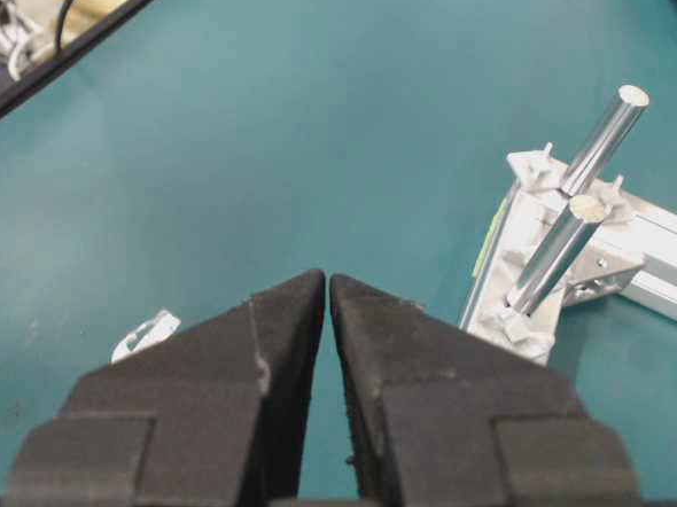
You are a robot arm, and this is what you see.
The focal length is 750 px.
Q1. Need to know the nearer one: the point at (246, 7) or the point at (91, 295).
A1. point at (91, 295)

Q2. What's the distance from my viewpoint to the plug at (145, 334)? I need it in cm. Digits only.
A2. 25.8

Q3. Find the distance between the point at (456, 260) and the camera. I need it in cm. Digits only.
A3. 31.9

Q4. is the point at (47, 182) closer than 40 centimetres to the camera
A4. Yes.

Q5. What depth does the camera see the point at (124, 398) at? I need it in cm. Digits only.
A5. 8.1

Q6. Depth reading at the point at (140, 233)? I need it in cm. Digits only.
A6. 28.8

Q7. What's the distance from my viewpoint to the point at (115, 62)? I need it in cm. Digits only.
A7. 35.0

